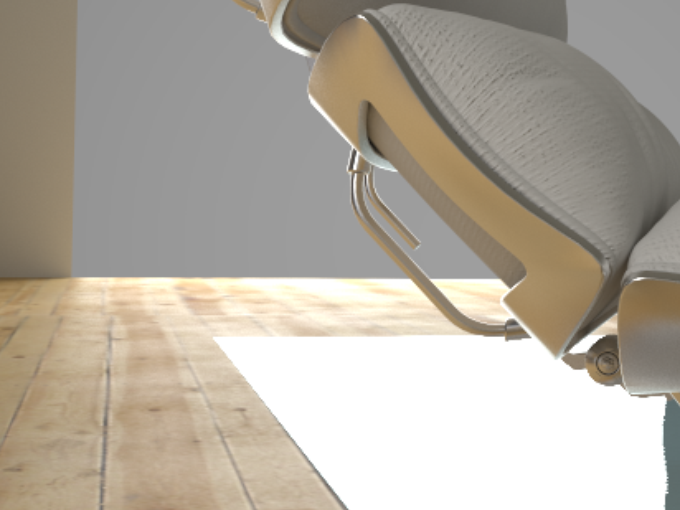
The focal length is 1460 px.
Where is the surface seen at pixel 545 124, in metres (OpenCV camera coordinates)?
(0.07, -0.04, 0.48)

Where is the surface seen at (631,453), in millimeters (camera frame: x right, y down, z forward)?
(381, 259, 1904)

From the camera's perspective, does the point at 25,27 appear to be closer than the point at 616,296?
No

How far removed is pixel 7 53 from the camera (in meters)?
5.92

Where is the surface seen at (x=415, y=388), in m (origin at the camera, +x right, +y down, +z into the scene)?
(0.13, 0.23, 2.55)

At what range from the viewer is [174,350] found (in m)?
3.17

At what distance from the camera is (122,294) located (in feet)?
16.3

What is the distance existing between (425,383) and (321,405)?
0.34 metres

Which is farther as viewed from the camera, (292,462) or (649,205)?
(292,462)

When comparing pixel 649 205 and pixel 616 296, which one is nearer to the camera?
pixel 649 205

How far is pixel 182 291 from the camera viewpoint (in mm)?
5193

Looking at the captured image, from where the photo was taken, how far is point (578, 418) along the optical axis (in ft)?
7.25

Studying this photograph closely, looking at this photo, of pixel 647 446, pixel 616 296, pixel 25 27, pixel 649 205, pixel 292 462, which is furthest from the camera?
pixel 25 27

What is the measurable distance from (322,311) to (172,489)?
2677 millimetres

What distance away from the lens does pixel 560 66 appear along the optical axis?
1.68 feet

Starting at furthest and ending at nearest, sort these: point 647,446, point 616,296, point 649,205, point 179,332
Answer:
point 179,332 > point 647,446 > point 616,296 > point 649,205

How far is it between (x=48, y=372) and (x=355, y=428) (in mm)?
863

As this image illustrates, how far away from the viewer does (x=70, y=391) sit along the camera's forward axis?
8.16 ft

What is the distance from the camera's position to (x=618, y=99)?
555 mm

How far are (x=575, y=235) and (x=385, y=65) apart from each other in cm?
8

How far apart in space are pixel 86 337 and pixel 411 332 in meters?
0.79

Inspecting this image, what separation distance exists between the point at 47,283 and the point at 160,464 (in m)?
3.88

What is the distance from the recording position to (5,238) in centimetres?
595
